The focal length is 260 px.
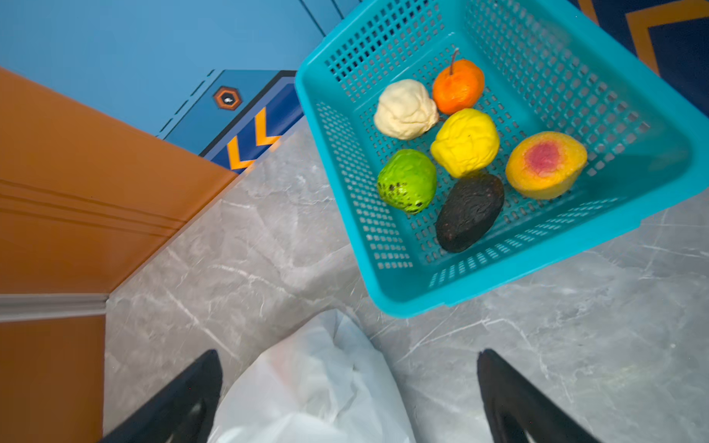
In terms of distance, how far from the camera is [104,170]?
1.495ft

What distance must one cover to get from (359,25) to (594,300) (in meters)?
0.41

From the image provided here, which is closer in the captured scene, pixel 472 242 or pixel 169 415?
pixel 169 415

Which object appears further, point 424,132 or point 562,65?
point 424,132

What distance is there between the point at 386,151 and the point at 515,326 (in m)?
0.27

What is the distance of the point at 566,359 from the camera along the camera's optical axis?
0.843 ft

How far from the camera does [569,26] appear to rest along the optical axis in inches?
8.62

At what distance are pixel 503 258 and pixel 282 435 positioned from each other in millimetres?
252

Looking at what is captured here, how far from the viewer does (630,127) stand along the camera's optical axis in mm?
207

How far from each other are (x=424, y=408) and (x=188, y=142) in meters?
0.56

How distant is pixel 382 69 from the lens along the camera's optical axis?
402 mm

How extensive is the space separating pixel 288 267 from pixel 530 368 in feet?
1.16

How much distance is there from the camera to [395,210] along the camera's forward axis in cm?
36.6

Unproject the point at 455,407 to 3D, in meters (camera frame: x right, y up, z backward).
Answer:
(0.113, -0.194, -0.292)

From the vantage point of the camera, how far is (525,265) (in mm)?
201

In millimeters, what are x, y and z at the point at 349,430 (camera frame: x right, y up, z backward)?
(-5, -187, -248)

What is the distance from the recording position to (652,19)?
280 millimetres

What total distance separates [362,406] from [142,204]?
23.21 inches

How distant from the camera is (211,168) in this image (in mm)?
552

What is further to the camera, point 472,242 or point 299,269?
point 299,269

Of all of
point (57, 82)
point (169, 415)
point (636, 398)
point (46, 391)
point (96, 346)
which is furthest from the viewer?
point (96, 346)

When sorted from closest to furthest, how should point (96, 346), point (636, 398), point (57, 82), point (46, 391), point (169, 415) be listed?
point (169, 415)
point (636, 398)
point (57, 82)
point (46, 391)
point (96, 346)

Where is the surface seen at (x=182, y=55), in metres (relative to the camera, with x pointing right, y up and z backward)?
(-0.253, 0.229, -0.372)
